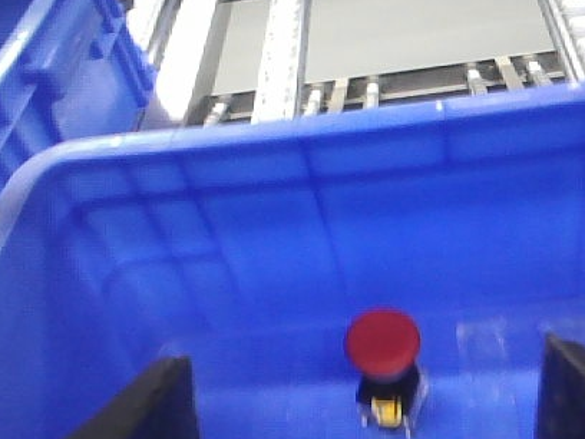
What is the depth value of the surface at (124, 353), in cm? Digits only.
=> 43.3
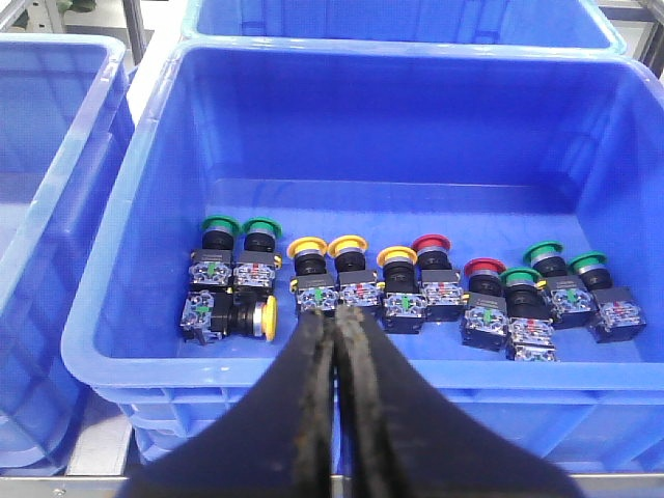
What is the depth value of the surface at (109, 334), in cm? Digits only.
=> 28.3
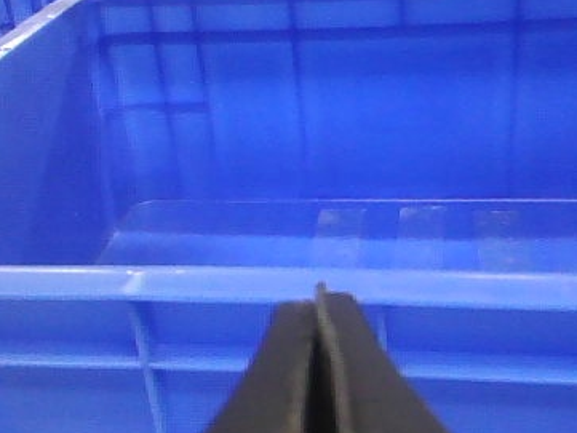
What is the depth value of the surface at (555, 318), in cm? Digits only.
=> 20.8
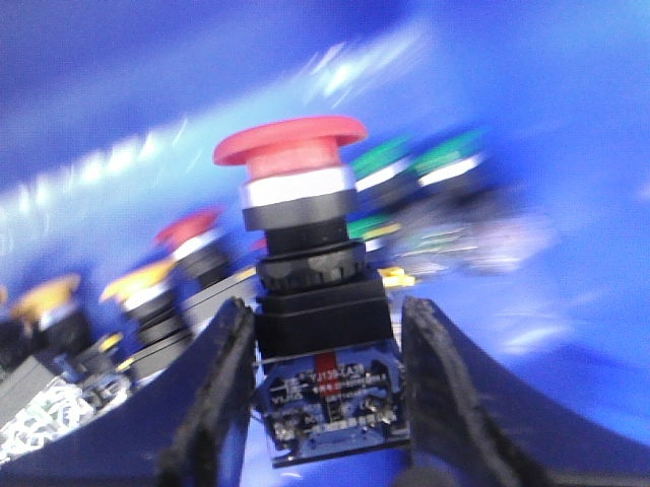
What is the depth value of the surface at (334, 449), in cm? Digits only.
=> 12.2
